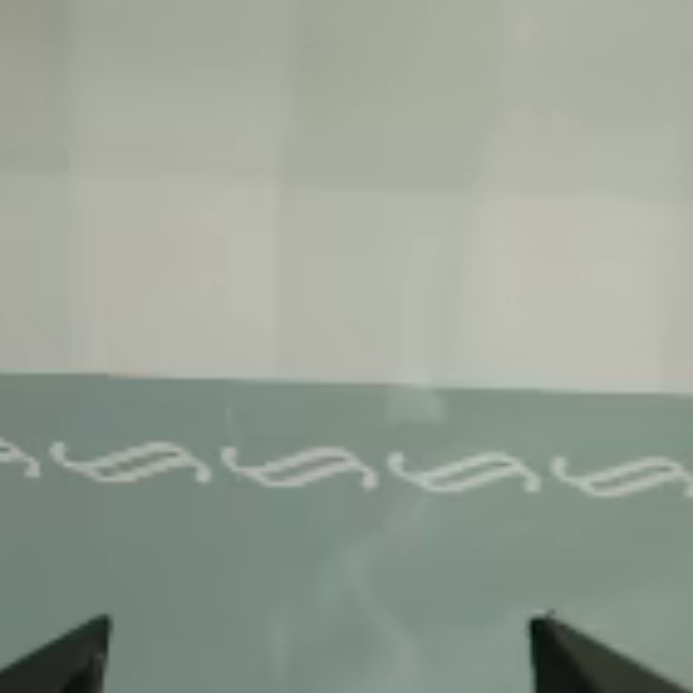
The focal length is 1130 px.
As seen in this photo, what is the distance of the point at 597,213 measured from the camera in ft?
0.770

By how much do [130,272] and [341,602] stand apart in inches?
3.46

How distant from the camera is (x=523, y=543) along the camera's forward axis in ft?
0.826

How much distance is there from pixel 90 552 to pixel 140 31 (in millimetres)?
110

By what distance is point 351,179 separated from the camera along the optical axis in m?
0.229

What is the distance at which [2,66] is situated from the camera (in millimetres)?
218

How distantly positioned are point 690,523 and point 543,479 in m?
0.036

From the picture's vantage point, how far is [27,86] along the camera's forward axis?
21.9cm

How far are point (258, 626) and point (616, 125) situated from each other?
13.3cm

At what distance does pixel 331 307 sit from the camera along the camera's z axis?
23.4cm

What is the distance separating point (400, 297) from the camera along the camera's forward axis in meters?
0.235

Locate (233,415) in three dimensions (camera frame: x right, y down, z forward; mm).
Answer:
(-24, 15, 239)

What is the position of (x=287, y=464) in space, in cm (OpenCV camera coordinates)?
(-1.3, 2.6, 24.3)

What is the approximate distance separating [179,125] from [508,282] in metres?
0.074

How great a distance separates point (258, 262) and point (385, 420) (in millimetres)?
43

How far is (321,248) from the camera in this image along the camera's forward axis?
0.760 feet

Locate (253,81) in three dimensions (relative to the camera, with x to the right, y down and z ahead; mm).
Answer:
(-18, -51, 223)

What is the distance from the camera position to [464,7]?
0.223m
